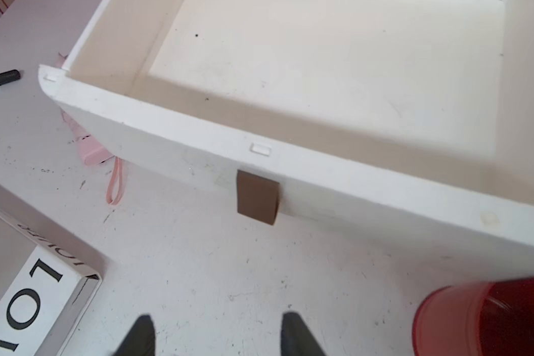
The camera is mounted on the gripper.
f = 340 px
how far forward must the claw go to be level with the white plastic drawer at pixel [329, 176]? 5.9 cm.
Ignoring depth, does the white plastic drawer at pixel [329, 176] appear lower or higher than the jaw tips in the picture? Higher.
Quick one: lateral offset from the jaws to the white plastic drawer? 4.5 cm to the right.
